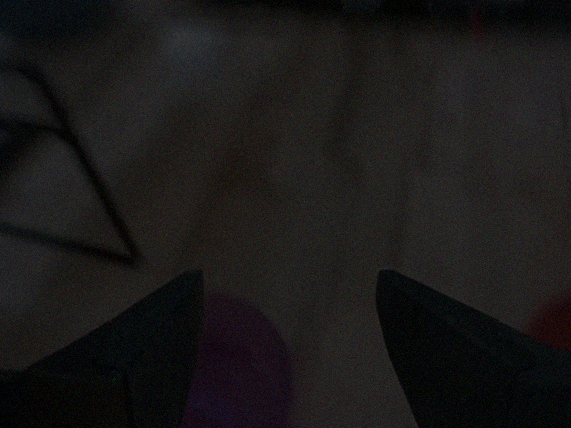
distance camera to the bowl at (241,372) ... 275 mm
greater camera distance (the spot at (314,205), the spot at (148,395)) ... the spot at (314,205)
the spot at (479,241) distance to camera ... 340 mm
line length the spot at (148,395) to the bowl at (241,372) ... 224 mm
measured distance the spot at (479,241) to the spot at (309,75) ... 276 mm
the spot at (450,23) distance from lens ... 558 mm
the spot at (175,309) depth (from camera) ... 79 mm
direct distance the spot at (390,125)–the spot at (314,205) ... 136 mm
